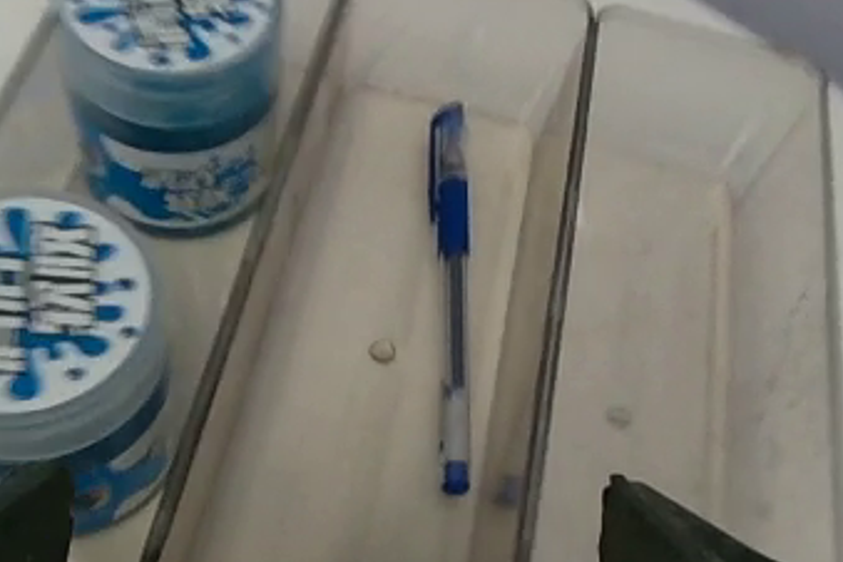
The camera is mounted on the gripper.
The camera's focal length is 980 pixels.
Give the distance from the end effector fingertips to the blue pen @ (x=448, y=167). Approximately 20.9 centimetres.
